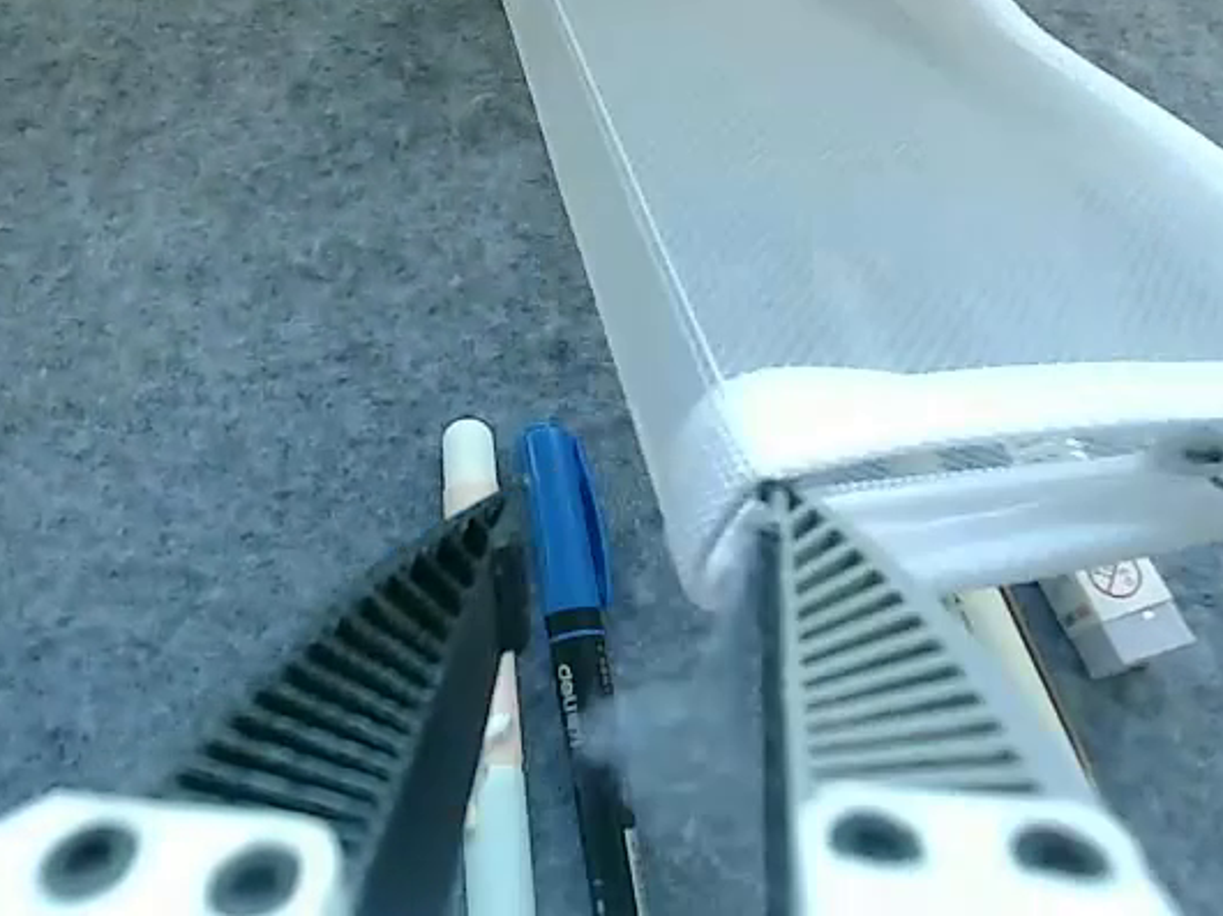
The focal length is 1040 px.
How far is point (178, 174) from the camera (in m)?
0.275
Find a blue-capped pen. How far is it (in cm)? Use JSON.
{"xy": [564, 547], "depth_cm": 21.4}
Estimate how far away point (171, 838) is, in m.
0.074
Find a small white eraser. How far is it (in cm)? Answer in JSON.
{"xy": [1113, 605], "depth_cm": 20.7}
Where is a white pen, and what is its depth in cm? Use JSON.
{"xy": [471, 478], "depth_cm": 22.2}
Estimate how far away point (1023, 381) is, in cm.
12.5
